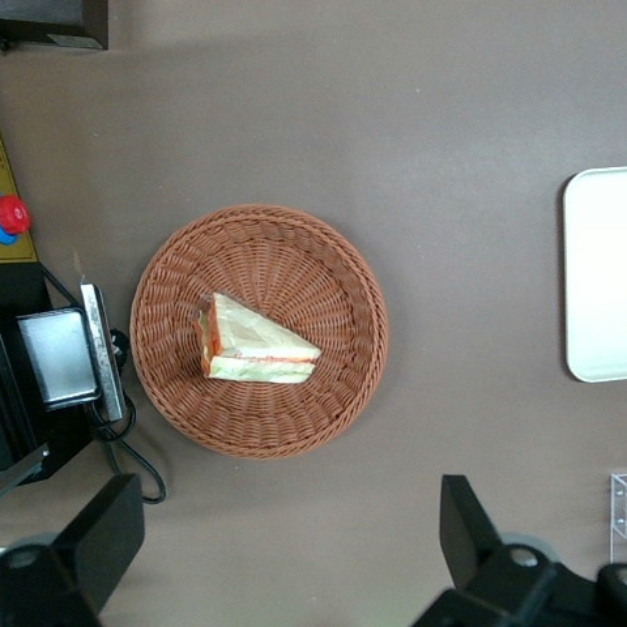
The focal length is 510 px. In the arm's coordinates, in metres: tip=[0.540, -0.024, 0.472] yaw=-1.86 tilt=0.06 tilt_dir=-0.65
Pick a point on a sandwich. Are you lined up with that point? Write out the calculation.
Sandwich: pixel (256, 348)
Going straight down, the gripper lands at: (314, 322)
Gap right in the image ≈ -0.058 m
Gap up in the image ≈ -0.015 m
Image right, in the arm's axes = (cos(yaw), sin(yaw)) = (cos(-1.86), sin(-1.86)) = (-0.285, -0.958)
Image up, in the arm's axes = (-sin(yaw), cos(yaw)) = (0.958, -0.285)
Move = gap right * image right + gap up * image up = -0.058 * (-0.285, -0.958) + (-0.015) * (0.958, -0.285) = (0.002, 0.060) m
Goal = tip + move = (0.540, -0.024) + (0.002, 0.060) = (0.542, 0.036) m
Length of the move = sqrt(0.002^2 + 0.060^2) = 0.060 m
Lined up (within 0.02 m)? 0.060 >= 0.02, so no
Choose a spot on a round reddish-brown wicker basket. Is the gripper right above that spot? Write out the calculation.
Round reddish-brown wicker basket: pixel (344, 261)
Going straight down, the gripper lands at: (314, 322)
Gap right in the image ≈ 0.036 m
Gap up in the image ≈ 0.072 m
Image right, in the arm's axes = (cos(yaw), sin(yaw)) = (cos(-1.86), sin(-1.86)) = (-0.285, -0.958)
Image up, in the arm's axes = (-sin(yaw), cos(yaw)) = (0.958, -0.285)
Move = gap right * image right + gap up * image up = 0.036 * (-0.285, -0.958) + 0.072 * (0.958, -0.285) = (0.059, -0.055) m
Goal = tip + move = (0.540, -0.024) + (0.059, -0.055) = (0.599, -0.079) m
Length of the move = sqrt(0.059^2 + (-0.055)^2) = 0.081 m
Lined up (within 0.02 m)? 0.081 >= 0.02, so no
